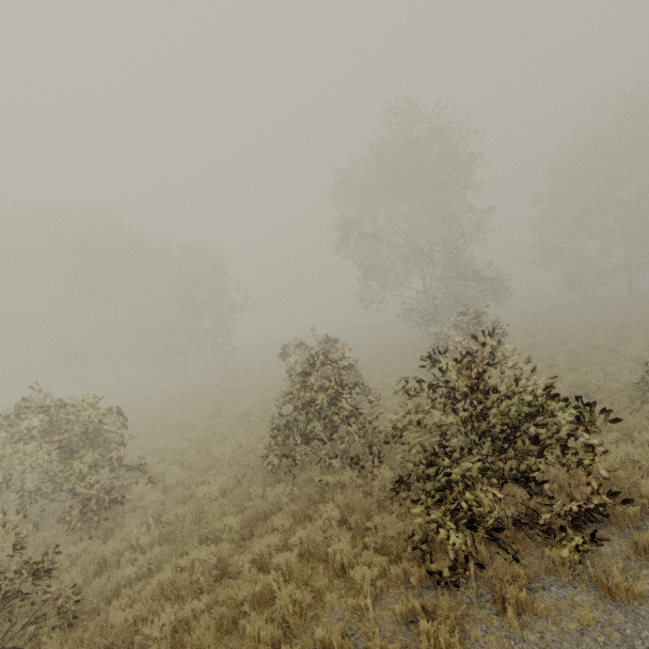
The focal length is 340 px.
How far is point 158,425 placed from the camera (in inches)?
622

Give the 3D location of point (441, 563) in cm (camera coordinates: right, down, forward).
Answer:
(184, 376, 535)

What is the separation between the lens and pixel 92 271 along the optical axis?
26971 millimetres

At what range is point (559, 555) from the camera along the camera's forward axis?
5.04 metres

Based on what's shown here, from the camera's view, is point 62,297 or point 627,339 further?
point 62,297

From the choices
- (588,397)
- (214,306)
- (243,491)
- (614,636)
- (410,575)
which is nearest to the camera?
(614,636)

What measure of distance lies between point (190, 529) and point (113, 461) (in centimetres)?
496

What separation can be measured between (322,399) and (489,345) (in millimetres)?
4372

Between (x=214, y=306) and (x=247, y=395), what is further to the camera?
(x=214, y=306)

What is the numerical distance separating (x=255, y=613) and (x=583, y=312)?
1281 inches

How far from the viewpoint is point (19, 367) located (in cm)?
2655

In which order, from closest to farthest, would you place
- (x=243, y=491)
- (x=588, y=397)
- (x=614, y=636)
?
(x=614, y=636)
(x=243, y=491)
(x=588, y=397)

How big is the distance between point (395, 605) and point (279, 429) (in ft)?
16.7

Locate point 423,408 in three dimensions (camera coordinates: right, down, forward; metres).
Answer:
(1.74, 1.48, 6.01)

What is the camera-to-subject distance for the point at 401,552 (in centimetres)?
620

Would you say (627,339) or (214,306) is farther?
(214,306)

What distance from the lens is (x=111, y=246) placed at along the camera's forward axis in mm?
29756

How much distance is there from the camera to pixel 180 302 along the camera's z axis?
27957 mm

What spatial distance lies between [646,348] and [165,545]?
2049 centimetres

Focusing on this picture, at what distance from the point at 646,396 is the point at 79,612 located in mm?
15285

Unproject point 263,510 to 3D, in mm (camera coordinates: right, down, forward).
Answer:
(-1365, 4139, 7505)

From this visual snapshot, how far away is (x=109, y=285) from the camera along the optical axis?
27171mm

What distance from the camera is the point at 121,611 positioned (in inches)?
214
